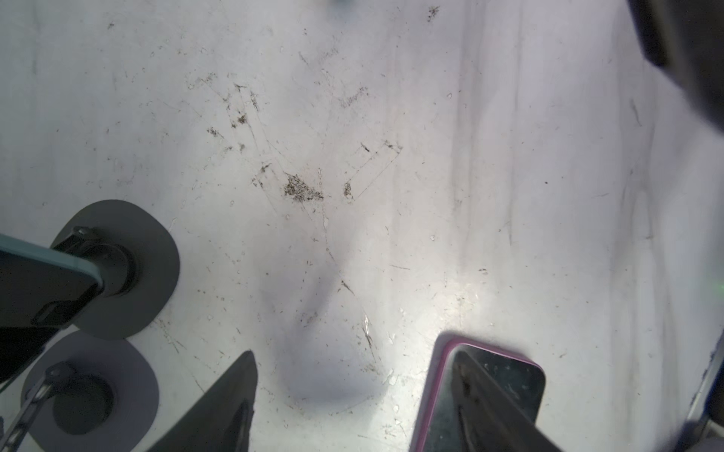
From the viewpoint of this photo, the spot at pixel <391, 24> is 185 mm away.
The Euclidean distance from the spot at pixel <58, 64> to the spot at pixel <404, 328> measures 293 mm.
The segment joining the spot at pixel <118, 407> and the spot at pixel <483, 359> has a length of 247 mm.
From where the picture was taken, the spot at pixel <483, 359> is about 171 mm away.
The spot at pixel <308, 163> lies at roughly 180 mm from the camera.
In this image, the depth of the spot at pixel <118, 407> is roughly 169 mm.
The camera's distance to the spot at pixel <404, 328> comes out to 180 mm.
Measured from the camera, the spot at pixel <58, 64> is 173 mm away.
